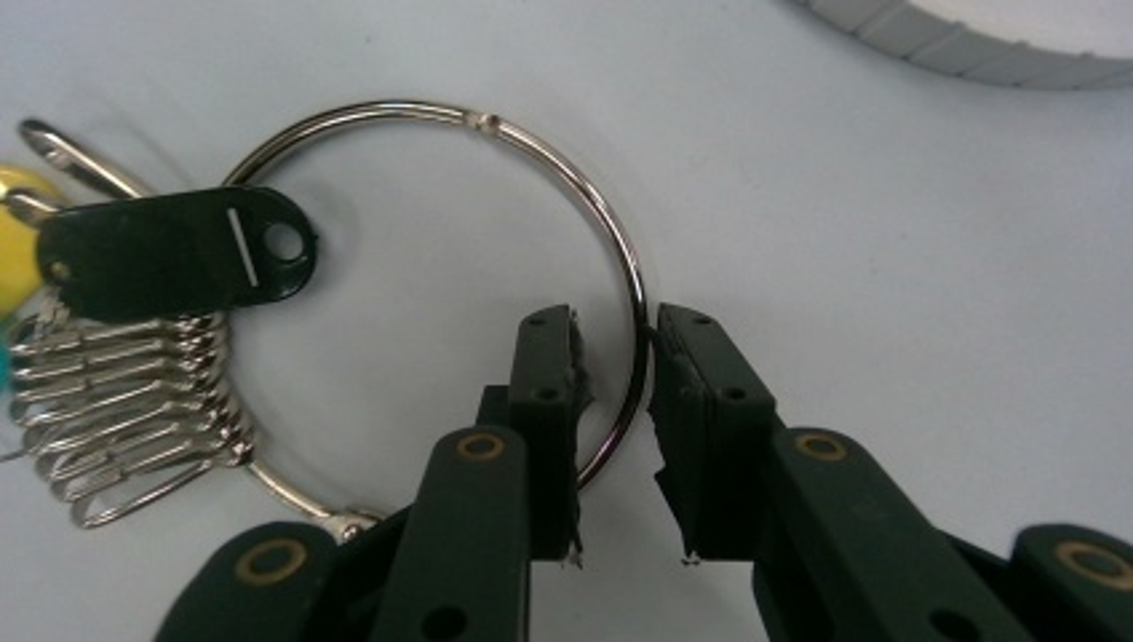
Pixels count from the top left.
Ignore everything else; how wide is the black tag? [centimeters] Round it.
2
What does the black tag measure lengthwise? [centimeters] Round it.
5
